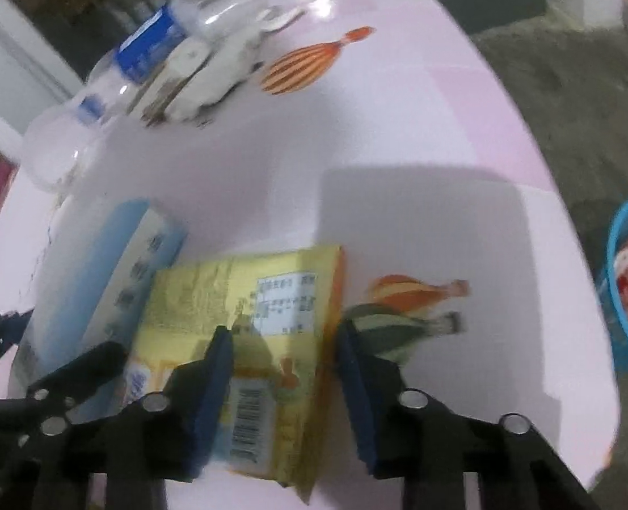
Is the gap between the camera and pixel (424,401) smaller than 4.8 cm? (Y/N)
N
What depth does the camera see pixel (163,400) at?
About 7.1 cm
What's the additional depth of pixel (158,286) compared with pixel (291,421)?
About 4.8 cm
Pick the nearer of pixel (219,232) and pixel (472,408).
Pixel (472,408)
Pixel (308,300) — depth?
About 12.2 cm
